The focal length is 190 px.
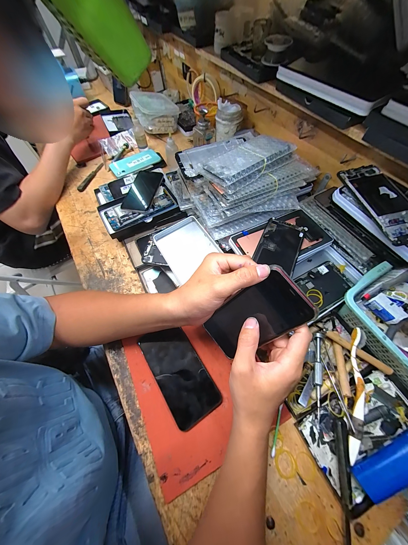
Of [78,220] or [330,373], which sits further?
[78,220]

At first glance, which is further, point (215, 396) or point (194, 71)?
point (194, 71)

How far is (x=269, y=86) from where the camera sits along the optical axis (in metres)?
0.37

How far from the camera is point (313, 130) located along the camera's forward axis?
15.69 inches

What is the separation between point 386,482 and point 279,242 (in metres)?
0.46

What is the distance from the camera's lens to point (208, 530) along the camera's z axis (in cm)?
20.1

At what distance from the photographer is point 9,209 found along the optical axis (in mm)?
428

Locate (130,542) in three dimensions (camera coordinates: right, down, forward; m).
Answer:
(-0.119, 0.439, 0.309)

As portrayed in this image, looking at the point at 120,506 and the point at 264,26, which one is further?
the point at 264,26

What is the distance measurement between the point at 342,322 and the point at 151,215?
45.0 cm

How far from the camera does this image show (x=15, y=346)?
0.25 m

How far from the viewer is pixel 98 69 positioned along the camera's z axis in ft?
2.46

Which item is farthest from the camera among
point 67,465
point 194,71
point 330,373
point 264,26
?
point 194,71

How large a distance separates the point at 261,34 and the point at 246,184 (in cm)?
31.7

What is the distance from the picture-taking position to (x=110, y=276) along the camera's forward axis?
1.330ft

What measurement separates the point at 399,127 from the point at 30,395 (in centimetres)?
59.5

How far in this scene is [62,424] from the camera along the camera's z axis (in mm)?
271

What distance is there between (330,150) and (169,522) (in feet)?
2.17

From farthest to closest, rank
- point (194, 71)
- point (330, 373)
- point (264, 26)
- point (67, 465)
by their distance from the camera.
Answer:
1. point (194, 71)
2. point (264, 26)
3. point (330, 373)
4. point (67, 465)

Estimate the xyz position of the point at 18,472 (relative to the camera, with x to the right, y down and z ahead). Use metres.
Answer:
(-0.196, 0.210, 0.200)

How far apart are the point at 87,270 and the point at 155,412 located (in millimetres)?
308

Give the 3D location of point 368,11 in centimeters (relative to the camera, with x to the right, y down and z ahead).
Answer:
(23.6, -37.4, 27.2)

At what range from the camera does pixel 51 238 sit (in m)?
0.63
